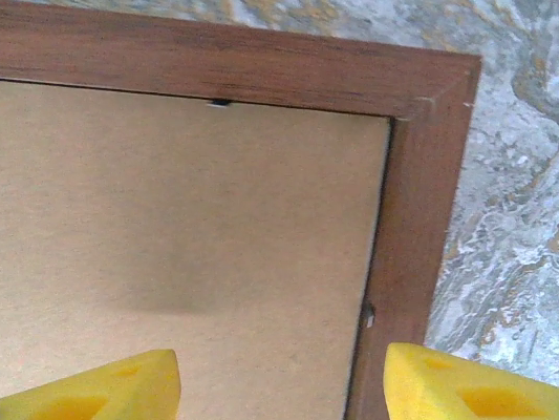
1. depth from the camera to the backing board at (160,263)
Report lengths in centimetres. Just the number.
10.4
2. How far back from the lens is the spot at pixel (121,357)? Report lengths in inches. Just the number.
4.3
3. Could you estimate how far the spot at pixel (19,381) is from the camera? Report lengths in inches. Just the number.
4.3
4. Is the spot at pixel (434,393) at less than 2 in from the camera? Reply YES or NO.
NO
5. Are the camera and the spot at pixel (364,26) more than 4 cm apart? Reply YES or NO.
YES
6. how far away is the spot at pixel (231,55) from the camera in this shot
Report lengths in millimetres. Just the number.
86
